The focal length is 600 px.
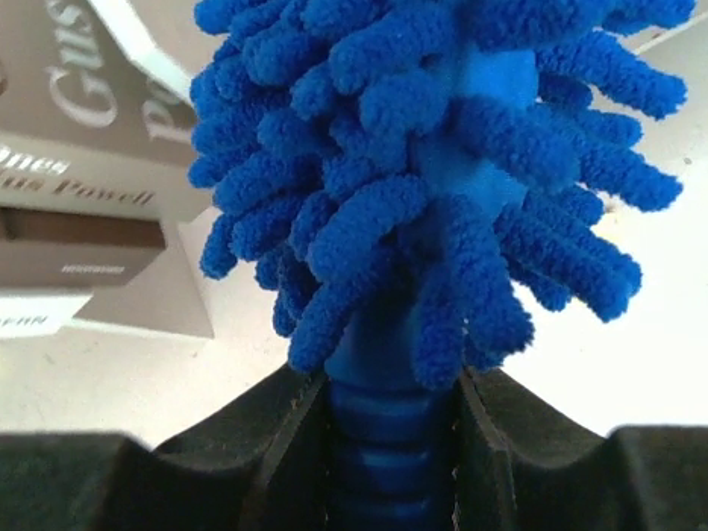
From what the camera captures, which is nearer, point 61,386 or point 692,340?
point 692,340

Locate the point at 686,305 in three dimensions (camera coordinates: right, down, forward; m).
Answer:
(0.261, 0.032, 0.449)

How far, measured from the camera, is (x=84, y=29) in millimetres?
254

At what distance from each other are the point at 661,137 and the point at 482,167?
46.2 centimetres

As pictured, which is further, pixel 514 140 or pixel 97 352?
pixel 97 352

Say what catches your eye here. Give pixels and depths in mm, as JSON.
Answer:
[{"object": "duster", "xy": [428, 125], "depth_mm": 88}]

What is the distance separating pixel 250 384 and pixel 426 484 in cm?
46.5

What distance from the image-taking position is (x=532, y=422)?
84 mm

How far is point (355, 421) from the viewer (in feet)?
0.349

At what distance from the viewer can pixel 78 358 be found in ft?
2.028

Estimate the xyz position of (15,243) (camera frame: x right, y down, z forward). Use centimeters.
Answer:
(-13.2, -0.9, 24.1)

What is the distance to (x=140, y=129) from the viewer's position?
253mm

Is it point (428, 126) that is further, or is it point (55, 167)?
point (55, 167)

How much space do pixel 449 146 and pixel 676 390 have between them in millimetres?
434

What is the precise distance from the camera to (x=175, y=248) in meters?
0.591

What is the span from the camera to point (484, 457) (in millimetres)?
75

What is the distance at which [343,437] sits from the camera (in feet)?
0.357

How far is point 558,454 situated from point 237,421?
4.5 centimetres
